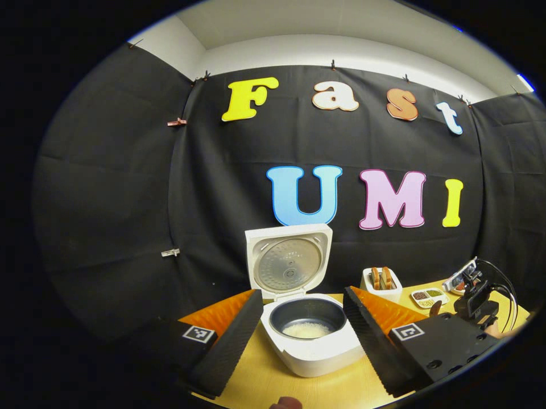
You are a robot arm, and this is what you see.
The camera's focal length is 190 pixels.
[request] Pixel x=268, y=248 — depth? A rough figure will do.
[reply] It's 17 inches away.
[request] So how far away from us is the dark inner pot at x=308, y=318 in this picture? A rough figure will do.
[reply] The camera is 18 inches from the dark inner pot at x=308, y=318.
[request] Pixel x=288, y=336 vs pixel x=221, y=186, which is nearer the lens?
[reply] Should be pixel x=288, y=336.
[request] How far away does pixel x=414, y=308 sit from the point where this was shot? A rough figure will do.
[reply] The depth is 17 inches.
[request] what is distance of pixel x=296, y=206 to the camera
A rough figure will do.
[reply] Pixel x=296, y=206 sits about 31 inches away.
